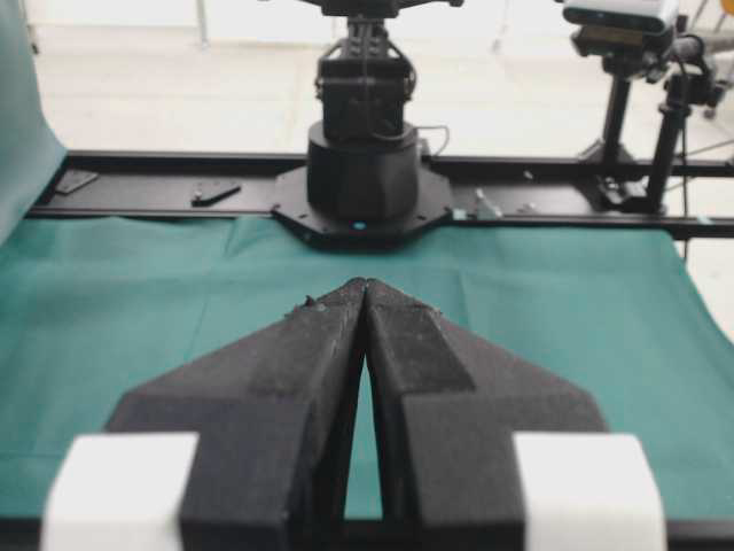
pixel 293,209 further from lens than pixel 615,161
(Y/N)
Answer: N
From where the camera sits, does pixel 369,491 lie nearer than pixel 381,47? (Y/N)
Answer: Y
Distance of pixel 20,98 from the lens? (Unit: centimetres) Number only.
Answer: 65.3
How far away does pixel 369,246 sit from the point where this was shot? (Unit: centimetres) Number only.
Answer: 65.9
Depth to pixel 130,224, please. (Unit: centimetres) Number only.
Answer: 67.8
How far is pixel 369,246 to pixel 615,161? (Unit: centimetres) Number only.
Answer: 36.5
